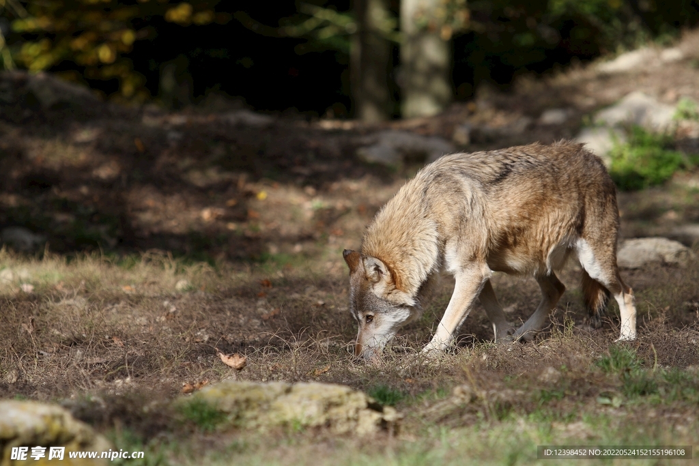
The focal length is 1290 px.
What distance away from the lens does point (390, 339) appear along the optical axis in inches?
463

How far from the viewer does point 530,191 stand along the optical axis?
39.2 feet

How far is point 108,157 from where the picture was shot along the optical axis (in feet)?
78.8

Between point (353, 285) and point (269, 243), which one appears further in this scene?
point (269, 243)

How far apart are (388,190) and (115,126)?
590 centimetres

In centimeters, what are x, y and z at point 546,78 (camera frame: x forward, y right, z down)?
(3497, 536, -421)

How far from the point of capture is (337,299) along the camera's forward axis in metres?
14.4

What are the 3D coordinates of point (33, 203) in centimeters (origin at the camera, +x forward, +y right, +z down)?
(2125, -523, -49)

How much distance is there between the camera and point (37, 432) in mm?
6359

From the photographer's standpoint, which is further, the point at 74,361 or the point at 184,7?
the point at 184,7

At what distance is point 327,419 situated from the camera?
25.1 ft

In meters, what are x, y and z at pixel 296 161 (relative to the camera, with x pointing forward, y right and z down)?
(25.70, -1.06, -1.43)

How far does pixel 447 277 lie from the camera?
41.8 ft

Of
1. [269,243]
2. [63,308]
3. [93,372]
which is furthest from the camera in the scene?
[269,243]

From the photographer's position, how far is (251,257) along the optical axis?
20000 millimetres

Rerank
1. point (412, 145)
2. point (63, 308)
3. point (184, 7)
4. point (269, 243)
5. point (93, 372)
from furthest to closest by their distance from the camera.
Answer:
1. point (184, 7)
2. point (412, 145)
3. point (269, 243)
4. point (63, 308)
5. point (93, 372)

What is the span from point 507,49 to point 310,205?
2610 centimetres

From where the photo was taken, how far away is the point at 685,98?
1046 inches

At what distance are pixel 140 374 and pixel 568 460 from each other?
480 centimetres

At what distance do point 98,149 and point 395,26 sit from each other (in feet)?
55.7

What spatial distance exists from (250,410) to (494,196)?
4.80 m

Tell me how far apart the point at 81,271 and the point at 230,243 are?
5310mm
